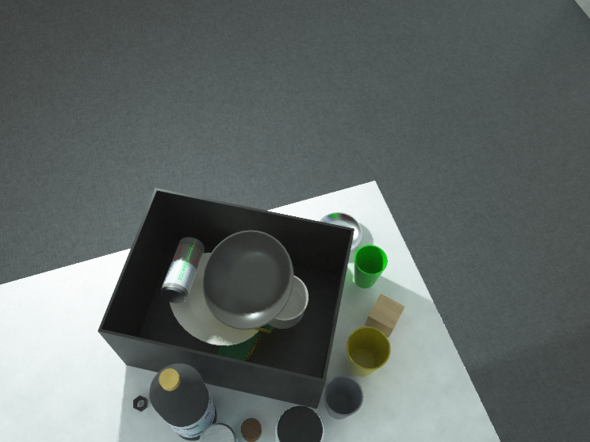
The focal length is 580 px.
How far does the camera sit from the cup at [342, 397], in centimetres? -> 117.1
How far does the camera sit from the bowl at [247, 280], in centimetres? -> 111.3
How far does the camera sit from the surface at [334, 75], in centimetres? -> 242.7
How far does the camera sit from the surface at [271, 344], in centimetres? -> 122.1
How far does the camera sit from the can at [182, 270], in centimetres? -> 112.8
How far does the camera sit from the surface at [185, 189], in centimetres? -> 213.6
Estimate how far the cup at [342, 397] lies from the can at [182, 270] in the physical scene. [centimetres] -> 41.0
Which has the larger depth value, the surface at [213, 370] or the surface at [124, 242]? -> surface at [124, 242]
